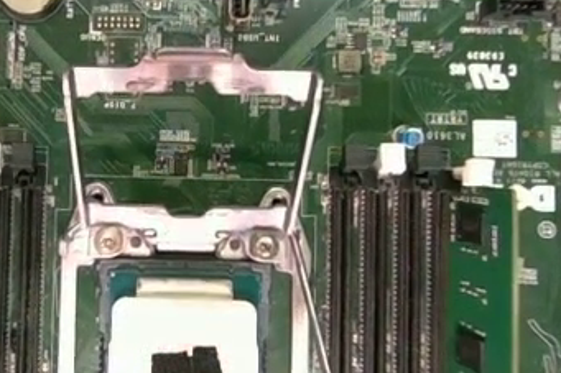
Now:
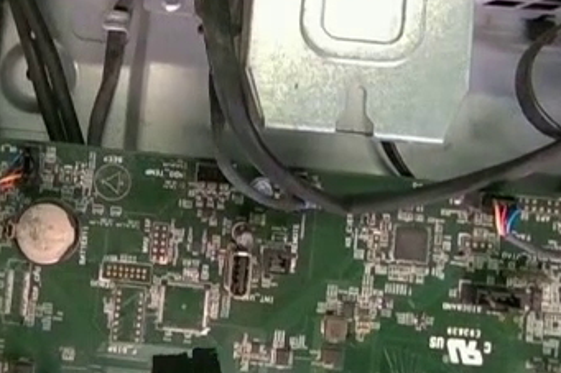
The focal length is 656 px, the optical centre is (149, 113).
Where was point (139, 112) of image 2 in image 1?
out of view
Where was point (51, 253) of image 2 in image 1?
[36, 2]
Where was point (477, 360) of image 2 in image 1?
[503, 84]
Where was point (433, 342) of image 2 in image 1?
[454, 69]
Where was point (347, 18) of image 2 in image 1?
out of view
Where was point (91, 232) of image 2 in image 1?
out of view
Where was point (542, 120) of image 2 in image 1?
out of view
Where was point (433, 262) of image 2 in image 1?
out of view
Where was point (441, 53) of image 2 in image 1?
out of view
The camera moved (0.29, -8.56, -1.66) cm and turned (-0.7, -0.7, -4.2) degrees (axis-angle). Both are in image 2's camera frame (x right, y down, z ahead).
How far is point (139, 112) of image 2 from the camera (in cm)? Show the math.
Match in image 1: out of view, so can't triangulate
Depth ≈ 23.9 cm
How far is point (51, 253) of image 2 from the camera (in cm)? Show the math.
Match in image 1: (36, 2)
Lens distortion: small
Without the rotation = (36, 2) rotated by (0.7, 0.7, 4.2) degrees = (53, -14)
Shift in y = -14 - 253 = -267 px
Pixels from centre = -14 - 113 = -127 px
Depth = (focal length * move down - pixels from centre * move ahead) / shift = (656 * (-8.56) - (-127) * (-1.66)) / (-267) = (-5615.36 - 210.82) / (-267) = -5826.18 / (-267) = 21.8 cm
